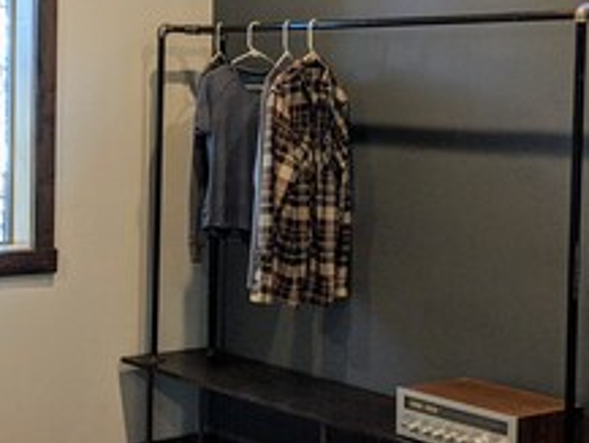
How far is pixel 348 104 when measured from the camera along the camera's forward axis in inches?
167

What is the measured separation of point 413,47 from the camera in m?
4.09

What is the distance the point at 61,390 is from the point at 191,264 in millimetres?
663

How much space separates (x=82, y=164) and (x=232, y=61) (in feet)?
2.10

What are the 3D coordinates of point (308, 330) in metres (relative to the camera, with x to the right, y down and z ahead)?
(0.04, 0.36, 4.48)

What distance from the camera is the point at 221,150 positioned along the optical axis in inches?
168

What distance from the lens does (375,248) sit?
423cm

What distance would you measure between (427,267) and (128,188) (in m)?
1.17

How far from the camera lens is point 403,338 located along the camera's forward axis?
4.15 m

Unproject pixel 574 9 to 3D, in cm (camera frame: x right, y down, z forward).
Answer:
(74, -56, 353)

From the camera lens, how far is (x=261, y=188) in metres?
3.99

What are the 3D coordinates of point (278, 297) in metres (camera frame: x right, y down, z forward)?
(-0.05, 0.23, 4.03)

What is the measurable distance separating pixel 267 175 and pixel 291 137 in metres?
0.14

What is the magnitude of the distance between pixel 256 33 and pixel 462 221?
1.08 metres

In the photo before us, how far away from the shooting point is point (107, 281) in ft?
15.1

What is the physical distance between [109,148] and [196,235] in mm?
430

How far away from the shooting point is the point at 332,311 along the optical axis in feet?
14.4

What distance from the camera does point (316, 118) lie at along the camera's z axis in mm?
4041
